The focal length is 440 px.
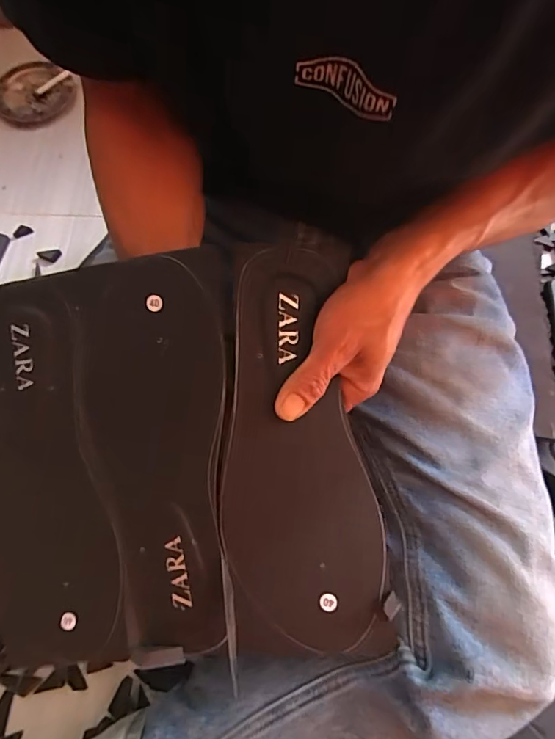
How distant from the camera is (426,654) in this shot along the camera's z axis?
0.257 m

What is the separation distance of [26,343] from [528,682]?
0.369m

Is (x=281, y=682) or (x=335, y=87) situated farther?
(x=281, y=682)

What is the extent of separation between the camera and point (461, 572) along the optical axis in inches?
10.49

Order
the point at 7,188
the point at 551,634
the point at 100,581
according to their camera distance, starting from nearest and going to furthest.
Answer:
the point at 551,634, the point at 100,581, the point at 7,188

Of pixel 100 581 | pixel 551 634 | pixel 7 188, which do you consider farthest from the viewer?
pixel 7 188

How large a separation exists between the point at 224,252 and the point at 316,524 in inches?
7.17

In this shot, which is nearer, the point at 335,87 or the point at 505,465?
the point at 335,87

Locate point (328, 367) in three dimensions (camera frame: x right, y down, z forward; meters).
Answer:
(0.031, -0.001, 0.272)

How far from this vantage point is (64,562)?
0.288 meters

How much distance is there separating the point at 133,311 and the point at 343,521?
0.190m

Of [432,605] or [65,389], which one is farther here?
[65,389]

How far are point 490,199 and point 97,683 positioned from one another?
0.523 m

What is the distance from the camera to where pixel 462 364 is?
35.2 centimetres

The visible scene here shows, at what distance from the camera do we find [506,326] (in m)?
0.376

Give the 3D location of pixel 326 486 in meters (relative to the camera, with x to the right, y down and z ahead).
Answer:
(0.031, 0.075, 0.279)

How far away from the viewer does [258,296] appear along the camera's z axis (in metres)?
0.289

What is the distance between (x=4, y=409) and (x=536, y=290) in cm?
54.7

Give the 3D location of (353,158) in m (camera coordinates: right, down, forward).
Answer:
(0.055, -0.154, 0.335)

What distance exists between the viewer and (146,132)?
321mm

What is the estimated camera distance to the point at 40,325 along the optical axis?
0.299m

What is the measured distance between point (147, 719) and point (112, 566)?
0.149 meters

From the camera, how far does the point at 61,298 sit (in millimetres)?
296
